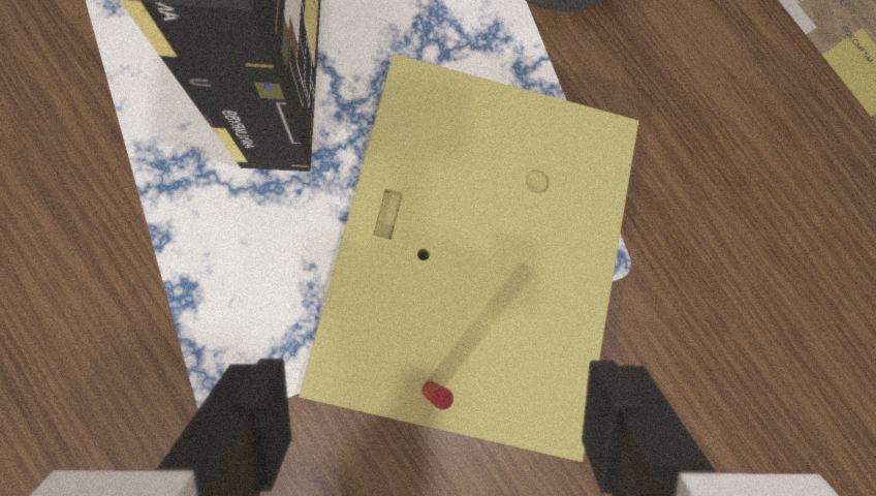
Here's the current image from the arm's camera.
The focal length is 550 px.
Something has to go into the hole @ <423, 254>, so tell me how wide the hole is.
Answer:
Approx. 0.6 cm.
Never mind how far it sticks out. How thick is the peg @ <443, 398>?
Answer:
Approx. 0.9 cm.
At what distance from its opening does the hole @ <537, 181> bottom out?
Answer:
Approx. 0.3 cm.
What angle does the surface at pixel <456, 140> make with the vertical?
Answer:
Approx. 90°.
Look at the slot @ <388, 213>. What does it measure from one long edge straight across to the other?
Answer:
Approx. 1.0 cm.
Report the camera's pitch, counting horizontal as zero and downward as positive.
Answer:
Approx. 77°.
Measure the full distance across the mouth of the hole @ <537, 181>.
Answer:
Approx. 1.3 cm.
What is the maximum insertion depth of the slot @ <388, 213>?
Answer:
Approx. 0.7 cm.
